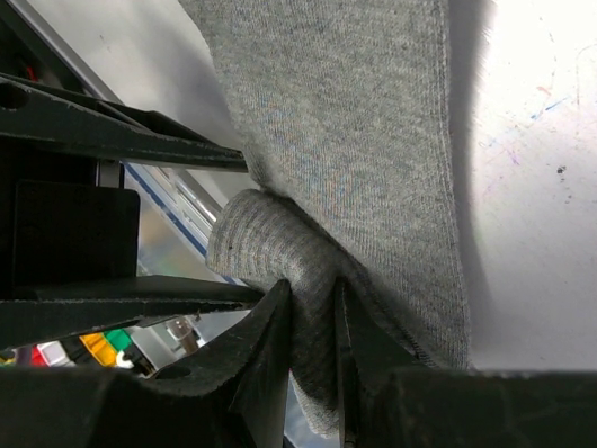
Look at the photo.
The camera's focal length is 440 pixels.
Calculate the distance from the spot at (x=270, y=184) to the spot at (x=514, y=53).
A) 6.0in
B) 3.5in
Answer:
B) 3.5in
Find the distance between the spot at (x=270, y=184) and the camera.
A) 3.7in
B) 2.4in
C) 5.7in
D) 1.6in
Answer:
C) 5.7in
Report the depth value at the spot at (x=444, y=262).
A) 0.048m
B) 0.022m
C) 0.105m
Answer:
C) 0.105m
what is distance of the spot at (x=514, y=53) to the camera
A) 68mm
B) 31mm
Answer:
A) 68mm
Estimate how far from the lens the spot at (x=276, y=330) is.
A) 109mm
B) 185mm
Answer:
A) 109mm
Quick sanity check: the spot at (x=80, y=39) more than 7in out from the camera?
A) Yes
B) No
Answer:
A) Yes
